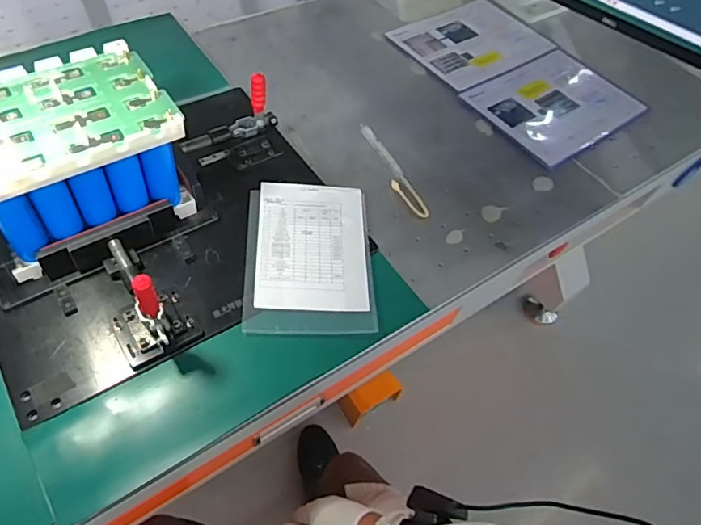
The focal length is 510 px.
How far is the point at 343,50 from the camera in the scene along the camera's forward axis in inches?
37.23

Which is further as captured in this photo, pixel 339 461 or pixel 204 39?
pixel 204 39

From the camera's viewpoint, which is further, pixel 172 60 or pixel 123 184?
pixel 172 60

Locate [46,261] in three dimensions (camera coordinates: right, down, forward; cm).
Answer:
(-35.8, -0.1, 57.8)

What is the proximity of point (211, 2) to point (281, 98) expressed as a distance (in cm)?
32.4

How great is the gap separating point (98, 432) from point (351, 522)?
0.320 metres

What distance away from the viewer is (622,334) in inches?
69.94

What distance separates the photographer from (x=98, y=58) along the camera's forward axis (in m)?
0.613

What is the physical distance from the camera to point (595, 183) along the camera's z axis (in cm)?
86.6

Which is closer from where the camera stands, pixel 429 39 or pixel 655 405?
pixel 429 39

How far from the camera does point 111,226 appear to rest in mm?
601

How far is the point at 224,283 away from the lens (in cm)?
64.3

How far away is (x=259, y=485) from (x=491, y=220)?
2.725 feet

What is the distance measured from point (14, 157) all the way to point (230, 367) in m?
0.328

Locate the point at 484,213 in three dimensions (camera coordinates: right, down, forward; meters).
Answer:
(0.199, -0.073, 0.787)

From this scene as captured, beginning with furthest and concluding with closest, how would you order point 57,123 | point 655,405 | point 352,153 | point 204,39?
point 655,405 → point 204,39 → point 352,153 → point 57,123

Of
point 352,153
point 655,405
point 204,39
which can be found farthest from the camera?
point 655,405

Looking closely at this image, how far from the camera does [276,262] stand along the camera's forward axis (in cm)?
67.2

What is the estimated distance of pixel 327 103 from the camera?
869 millimetres

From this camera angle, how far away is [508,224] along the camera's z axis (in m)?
0.781

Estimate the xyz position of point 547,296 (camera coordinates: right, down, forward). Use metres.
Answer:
(0.571, 0.098, 1.547)

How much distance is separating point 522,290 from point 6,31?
57.13 inches

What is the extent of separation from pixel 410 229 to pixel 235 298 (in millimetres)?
272
